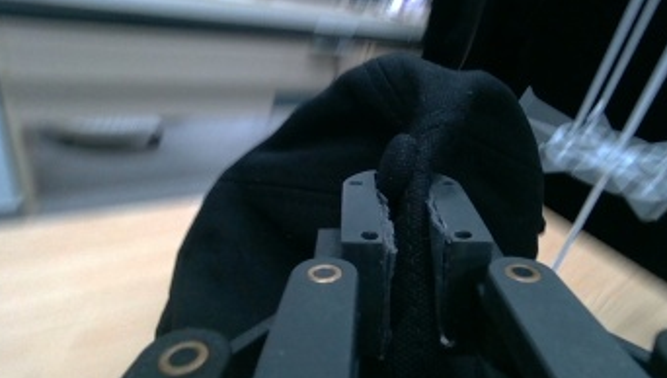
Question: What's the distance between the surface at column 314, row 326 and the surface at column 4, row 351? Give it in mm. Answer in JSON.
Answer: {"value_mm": 375}

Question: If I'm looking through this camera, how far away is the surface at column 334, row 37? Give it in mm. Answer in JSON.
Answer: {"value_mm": 1582}

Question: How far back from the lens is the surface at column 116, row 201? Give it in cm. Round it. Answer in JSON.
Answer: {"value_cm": 148}

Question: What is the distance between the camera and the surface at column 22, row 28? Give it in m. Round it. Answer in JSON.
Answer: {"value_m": 1.09}

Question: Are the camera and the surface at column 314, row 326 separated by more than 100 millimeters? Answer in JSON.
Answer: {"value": false}

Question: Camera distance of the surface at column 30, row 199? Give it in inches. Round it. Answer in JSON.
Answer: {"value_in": 52}

